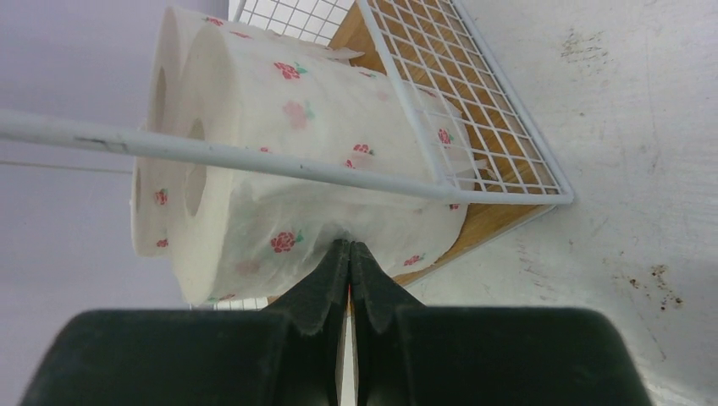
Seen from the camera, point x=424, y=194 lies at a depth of 10 centimetres.
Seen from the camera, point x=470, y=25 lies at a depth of 19 centimetres.
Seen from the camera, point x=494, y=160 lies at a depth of 16 centimetres.
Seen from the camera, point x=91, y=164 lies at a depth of 48 centimetres.
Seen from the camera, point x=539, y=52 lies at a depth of 16 centimetres.
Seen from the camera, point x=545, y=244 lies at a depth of 16 centimetres.
